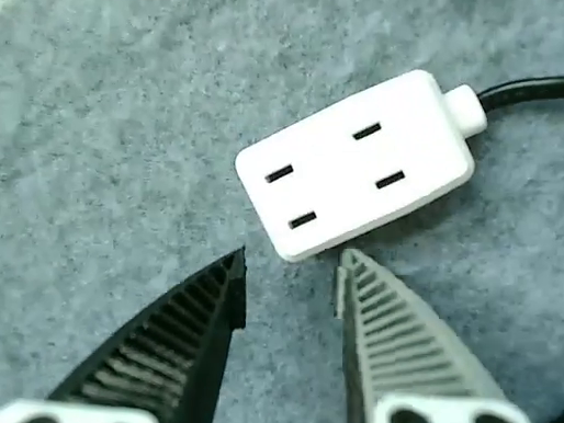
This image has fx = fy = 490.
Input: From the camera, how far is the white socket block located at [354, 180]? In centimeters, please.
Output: 10.8 cm
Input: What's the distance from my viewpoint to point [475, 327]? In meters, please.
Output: 0.130 m
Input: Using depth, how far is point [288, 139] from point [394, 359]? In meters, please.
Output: 0.050 m
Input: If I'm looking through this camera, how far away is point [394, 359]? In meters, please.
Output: 0.091 m
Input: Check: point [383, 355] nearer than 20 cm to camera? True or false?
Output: true
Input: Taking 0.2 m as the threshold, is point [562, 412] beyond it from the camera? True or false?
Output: false
